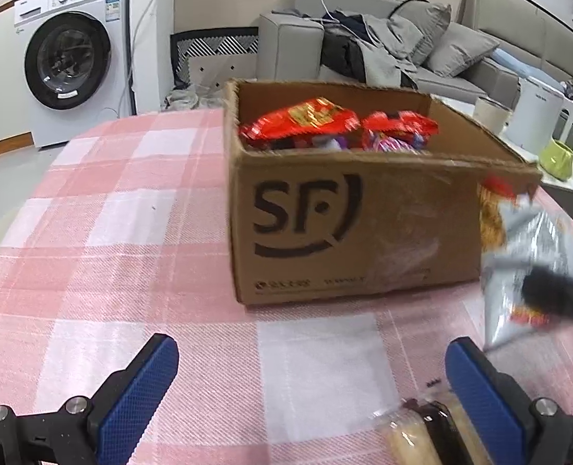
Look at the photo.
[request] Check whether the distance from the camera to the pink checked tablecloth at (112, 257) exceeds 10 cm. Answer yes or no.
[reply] Yes.
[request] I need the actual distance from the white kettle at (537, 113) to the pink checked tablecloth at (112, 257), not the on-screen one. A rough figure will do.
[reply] 136 cm.
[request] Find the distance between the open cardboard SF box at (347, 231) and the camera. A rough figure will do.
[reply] 20 cm.
